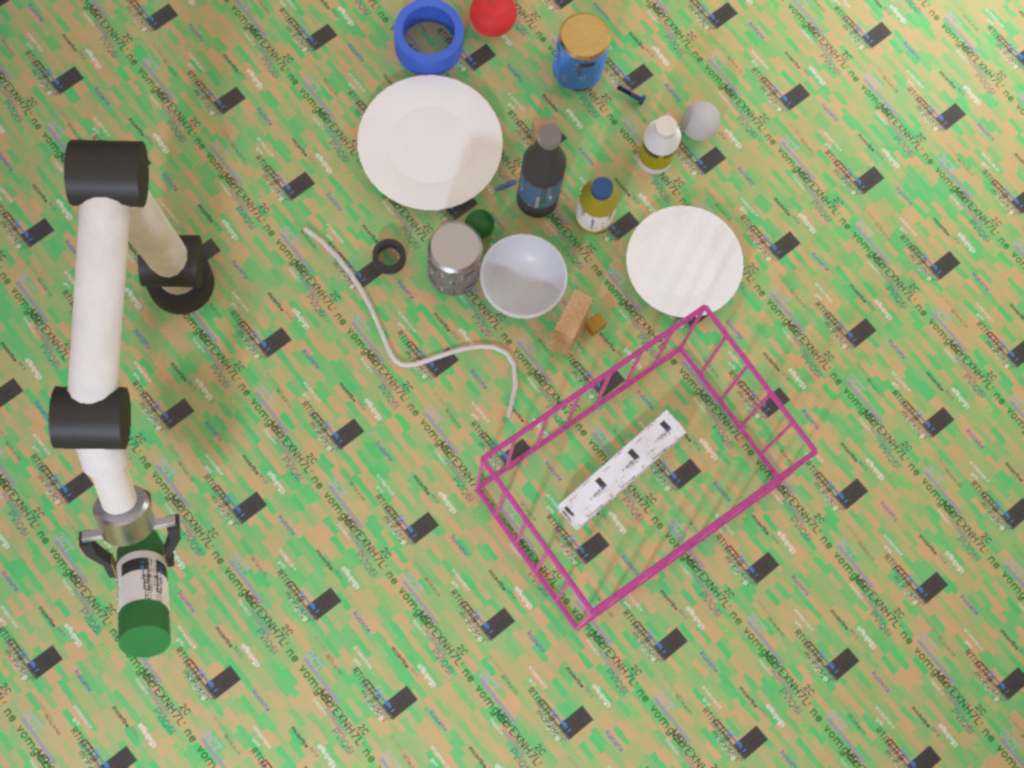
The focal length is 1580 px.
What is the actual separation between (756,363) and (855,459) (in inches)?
7.55

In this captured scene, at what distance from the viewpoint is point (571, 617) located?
6.963ft

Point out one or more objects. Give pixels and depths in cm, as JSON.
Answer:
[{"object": "bowl", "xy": [523, 276], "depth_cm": 224.2}]

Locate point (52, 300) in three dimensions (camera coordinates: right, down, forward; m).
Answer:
(-0.639, -0.116, 2.197)

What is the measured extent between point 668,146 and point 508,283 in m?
0.29

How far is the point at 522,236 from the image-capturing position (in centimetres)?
221.1

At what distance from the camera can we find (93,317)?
5.562 ft

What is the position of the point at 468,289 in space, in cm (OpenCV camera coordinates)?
(-6.1, -13.3, 222.0)

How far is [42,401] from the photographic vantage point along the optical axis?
2.16 m

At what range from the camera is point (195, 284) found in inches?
82.92

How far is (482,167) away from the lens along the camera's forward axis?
2271 millimetres

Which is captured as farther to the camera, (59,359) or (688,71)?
(688,71)

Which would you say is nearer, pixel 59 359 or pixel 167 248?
pixel 167 248

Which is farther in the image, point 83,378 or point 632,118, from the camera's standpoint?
point 632,118

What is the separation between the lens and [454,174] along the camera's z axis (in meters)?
2.27

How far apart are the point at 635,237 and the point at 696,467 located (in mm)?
339

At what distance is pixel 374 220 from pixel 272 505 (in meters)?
0.43

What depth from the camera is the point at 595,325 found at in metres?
2.21
